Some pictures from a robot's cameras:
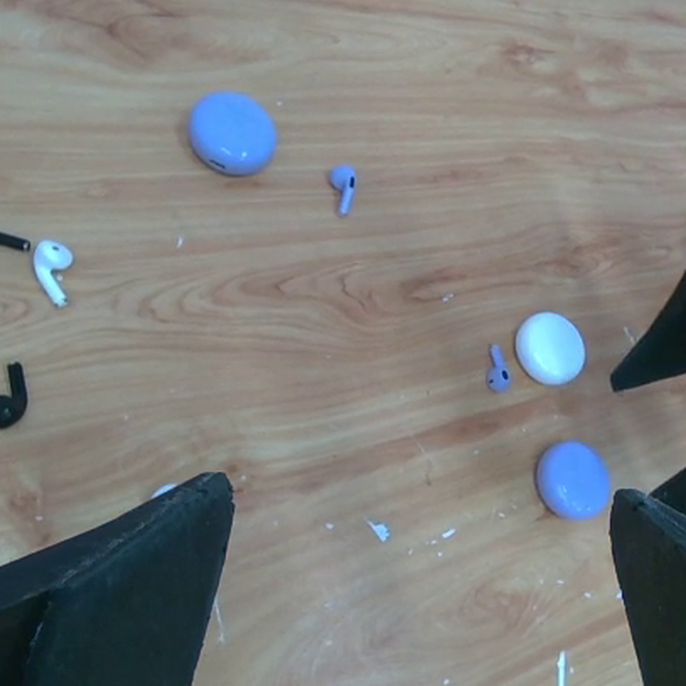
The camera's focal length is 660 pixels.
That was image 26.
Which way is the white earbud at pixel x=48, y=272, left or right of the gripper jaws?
left
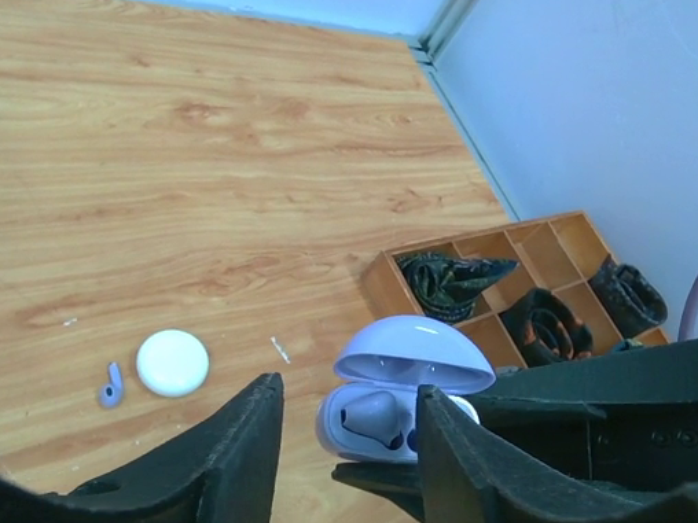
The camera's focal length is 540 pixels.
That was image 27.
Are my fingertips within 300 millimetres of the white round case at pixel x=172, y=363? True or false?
true
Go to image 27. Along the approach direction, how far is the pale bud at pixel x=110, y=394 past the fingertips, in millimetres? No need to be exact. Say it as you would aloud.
one hundred eleven millimetres
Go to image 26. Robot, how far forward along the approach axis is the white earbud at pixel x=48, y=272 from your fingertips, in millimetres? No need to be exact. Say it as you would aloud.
one hundred seventy-one millimetres
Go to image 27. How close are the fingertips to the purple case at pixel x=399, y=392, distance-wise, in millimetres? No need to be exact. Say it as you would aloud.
fifteen millimetres
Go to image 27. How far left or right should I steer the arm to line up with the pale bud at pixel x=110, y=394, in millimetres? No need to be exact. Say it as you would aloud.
one hundred sixty-two millimetres to the left
